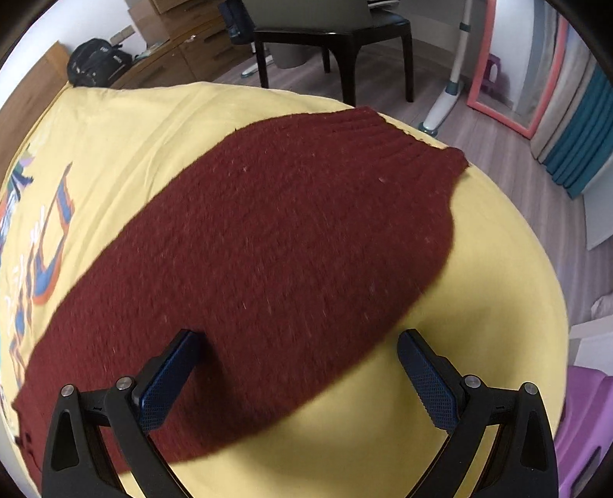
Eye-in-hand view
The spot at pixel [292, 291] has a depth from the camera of 4.6 in.
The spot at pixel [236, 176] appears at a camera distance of 5.8 in.
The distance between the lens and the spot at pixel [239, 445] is 3.5 in.
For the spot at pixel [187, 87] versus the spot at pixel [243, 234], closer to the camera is the spot at pixel [243, 234].
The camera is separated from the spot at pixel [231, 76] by 47.2 in.
